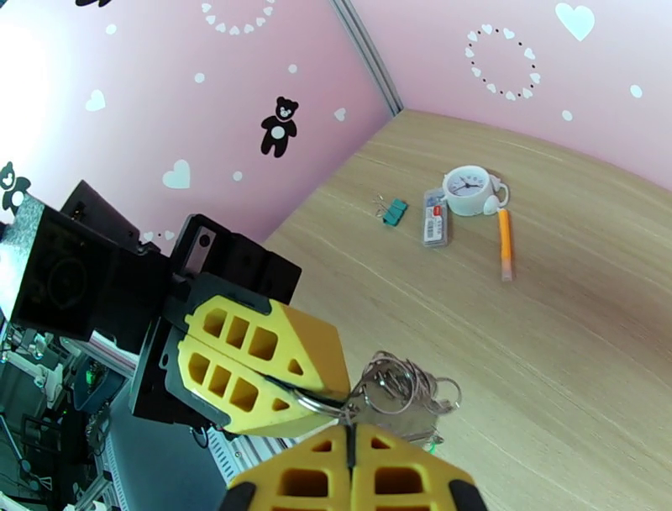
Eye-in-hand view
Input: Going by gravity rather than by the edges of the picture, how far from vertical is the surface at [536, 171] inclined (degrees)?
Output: 90°
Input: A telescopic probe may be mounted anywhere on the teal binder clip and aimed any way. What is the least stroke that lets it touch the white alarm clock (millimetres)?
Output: 87 millimeters
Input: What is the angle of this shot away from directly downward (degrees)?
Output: 49°
